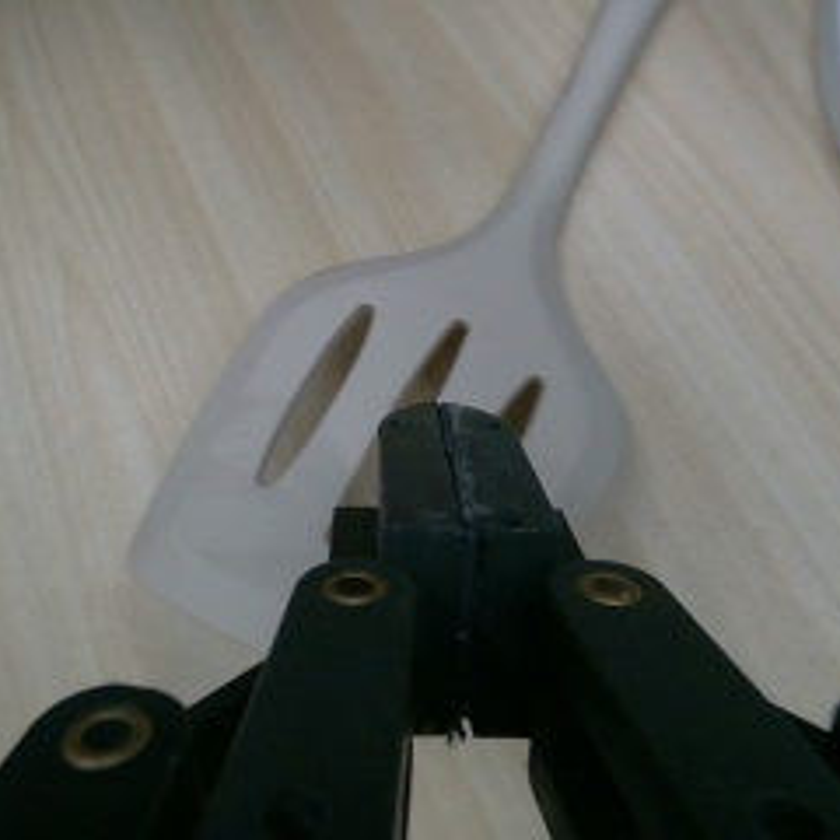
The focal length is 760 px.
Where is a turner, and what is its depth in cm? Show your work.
Pixel: (442, 323)
Endpoints: (373, 259), (593, 499)
Size in pixels = sqrt((593 - 373)^2 + (499 - 259)^2) = 326 px
True size: about 7.2 cm
Depth = focal length * true size / size in pixels = 760 * 7.2 / 326 = 16.8 cm
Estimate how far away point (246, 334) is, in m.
0.19
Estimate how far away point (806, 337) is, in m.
0.18
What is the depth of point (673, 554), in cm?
16.4
